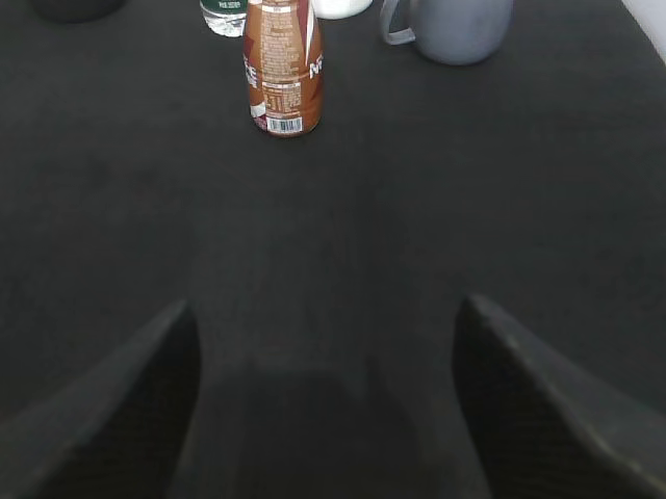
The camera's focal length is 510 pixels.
Query: At which pixel can you see a grey mug, and how far away, in centimeters? Not visible? Then just say NOT_FOUND.
Result: (450, 26), 39 centimeters
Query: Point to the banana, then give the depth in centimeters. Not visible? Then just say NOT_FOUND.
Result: NOT_FOUND
